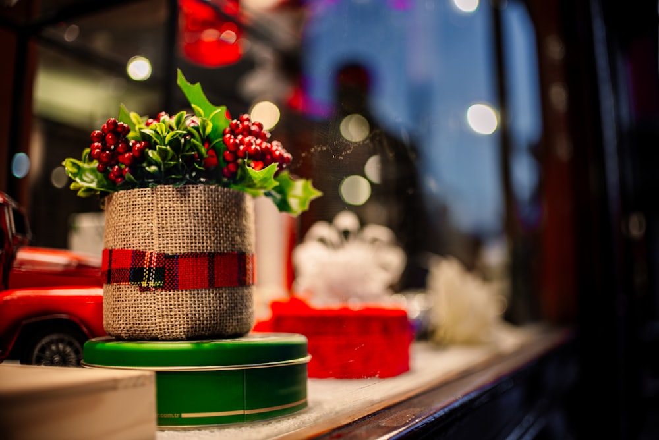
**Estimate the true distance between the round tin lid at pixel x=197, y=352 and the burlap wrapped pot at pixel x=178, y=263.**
6.4 centimetres

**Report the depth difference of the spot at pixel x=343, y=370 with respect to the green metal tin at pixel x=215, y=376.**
11.9 centimetres

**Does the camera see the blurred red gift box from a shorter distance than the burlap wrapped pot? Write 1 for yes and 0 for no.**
0

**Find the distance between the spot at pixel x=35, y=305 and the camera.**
60.4 centimetres

